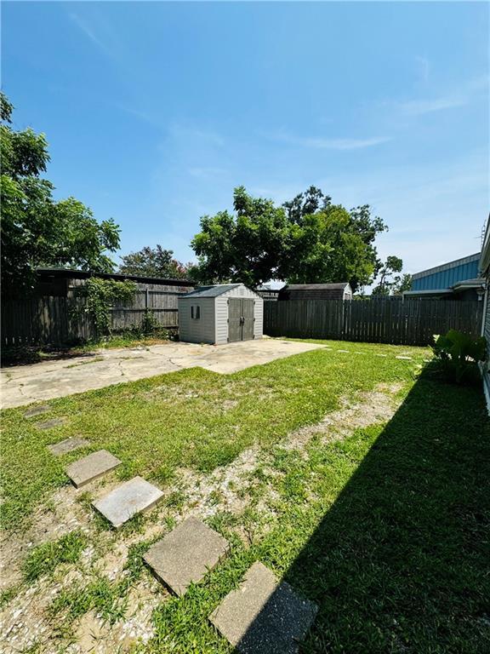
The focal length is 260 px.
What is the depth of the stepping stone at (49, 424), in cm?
309.0
